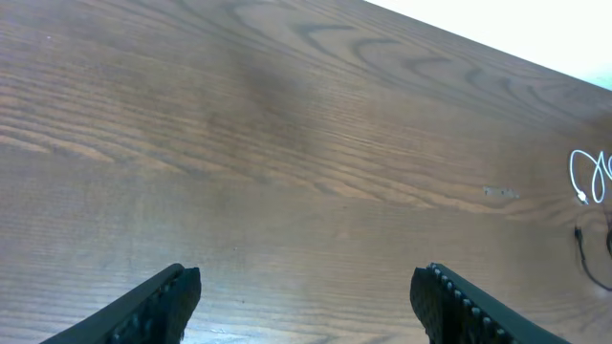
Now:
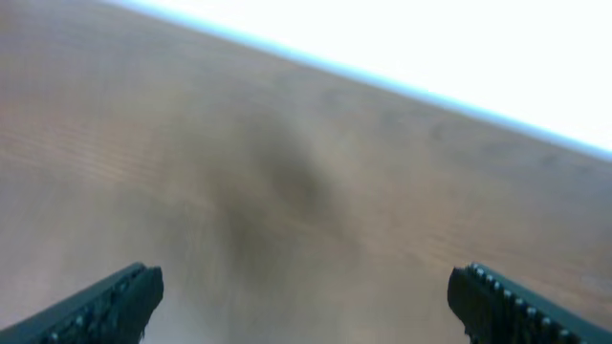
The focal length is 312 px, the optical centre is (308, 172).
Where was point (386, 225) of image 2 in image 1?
[298, 152]
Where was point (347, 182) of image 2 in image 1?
[256, 107]
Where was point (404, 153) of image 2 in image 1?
[324, 69]
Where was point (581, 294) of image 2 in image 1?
[479, 203]
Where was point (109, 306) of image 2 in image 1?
on the gripper
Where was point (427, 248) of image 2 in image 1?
[340, 173]
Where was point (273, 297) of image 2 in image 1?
[174, 235]
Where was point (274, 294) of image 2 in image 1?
[175, 232]
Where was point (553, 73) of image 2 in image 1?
out of view
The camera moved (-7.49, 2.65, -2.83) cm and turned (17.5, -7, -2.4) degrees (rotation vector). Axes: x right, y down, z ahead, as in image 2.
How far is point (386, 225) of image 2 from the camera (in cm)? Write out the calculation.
Same point in image 1: (298, 152)
Lens distortion: small
Corrected for the turn = (298, 152) rotated by (-17.5, 7, 2.4) degrees = (336, 249)
Disparity in x = 336 - 386 = -50 px
Pixels from centre = 336 - 308 = 28 px
Depth = (focal length × move right - pixels from centre × move ahead) / disparity = (312 × (-7.49) - 28 × (-2.83)) / (-50) = (-2336.88 - (-79.24)) / (-50) = -2257.64 / (-50) = 45.2 cm
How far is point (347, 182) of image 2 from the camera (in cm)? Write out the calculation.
Same point in image 1: (256, 107)
Lens distortion: small
Corrected for the turn = (256, 107) rotated by (-17.5, 7, 2.4) degrees = (296, 202)
Disparity in x = 296 - 347 = -51 px
Pixels from centre = 296 - 308 = -12 px
Depth = (focal length × move right - pixels from centre × move ahead) / disparity = (312 × (-7.49) - (-12) × (-2.83)) / (-51) = (-2336.88 - 33.96) / (-51) = -2370.84 / (-51) = 46.5 cm
